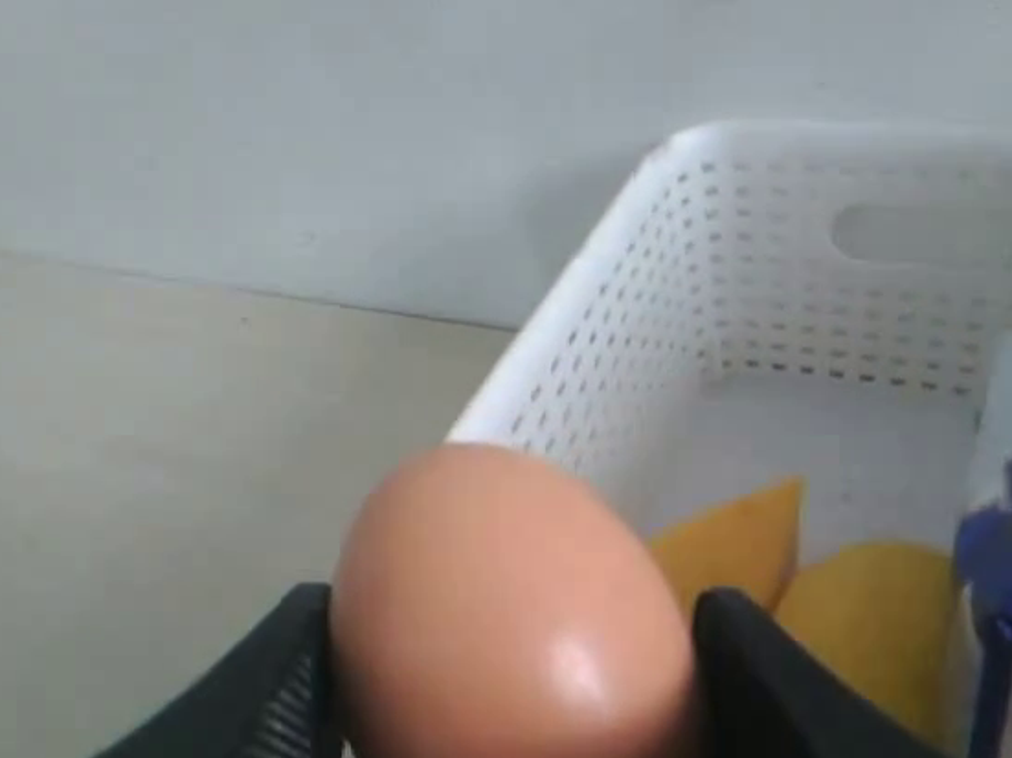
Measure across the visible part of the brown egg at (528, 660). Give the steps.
Actual span ≈ 4.0 cm
Edge pixels: (337, 660), (693, 660)
Span in pixels = 693 - 337 = 356 px
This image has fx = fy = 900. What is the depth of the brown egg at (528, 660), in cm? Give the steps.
Distance from the camera = focal length · actual span / span in pixels = 900 · 4.0 / 356 = 10.1 cm
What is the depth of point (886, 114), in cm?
24.6
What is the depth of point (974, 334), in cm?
26.5
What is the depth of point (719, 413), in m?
0.295
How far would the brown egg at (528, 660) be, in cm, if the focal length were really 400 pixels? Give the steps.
Distance from the camera = focal length · actual span / span in pixels = 400 · 4.0 / 356 = 4.5 cm
